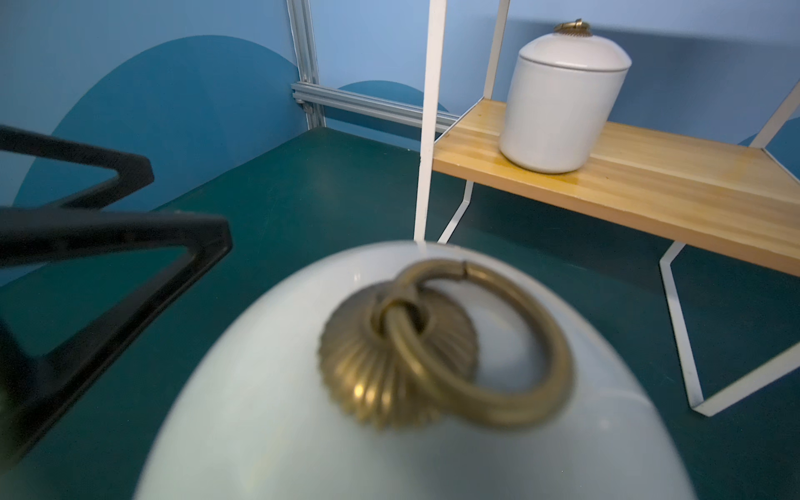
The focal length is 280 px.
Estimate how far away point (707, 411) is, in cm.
25.4
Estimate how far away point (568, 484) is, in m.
0.060
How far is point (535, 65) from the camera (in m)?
0.213
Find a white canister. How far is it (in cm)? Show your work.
Pixel: (571, 71)
Endpoints: (513, 76), (607, 117)
Size in pixels = √((607 − 513)² + (117 − 76)²) = 103 px
Real size ≈ 7.8 cm
Distance = focal length × real size / size in pixels = 280 × 7.8 / 103 = 21.2 cm
